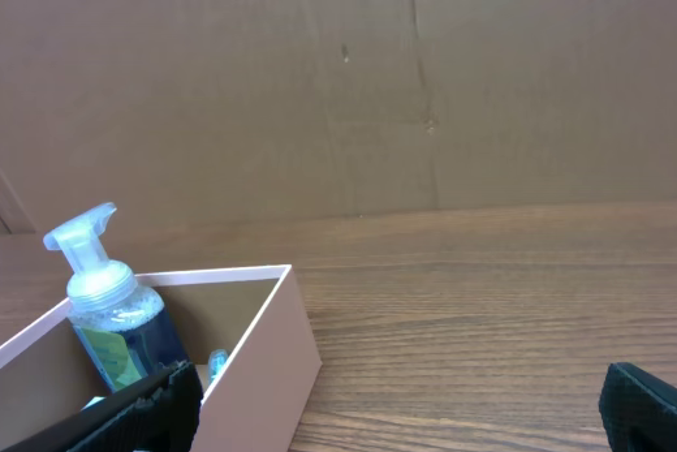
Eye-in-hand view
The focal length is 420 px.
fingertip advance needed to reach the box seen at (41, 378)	16.5 cm
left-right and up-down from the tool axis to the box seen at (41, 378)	Left: 26.5 cm / down: 15.7 cm
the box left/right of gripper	Left
